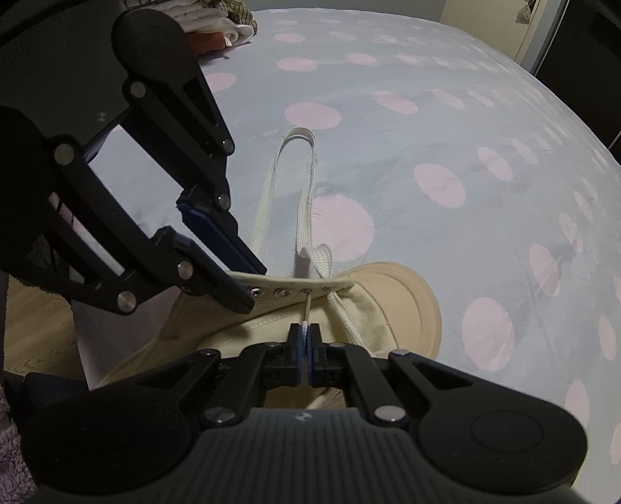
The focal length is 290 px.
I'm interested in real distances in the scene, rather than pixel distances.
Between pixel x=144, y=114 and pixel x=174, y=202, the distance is 0.20 m.
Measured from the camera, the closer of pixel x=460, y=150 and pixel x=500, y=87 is pixel x=460, y=150.
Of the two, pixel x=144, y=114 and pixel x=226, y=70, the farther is pixel x=226, y=70.
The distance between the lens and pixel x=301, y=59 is 0.46 m.
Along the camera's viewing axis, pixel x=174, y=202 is 0.27 m out.
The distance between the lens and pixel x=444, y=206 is 0.31 m.
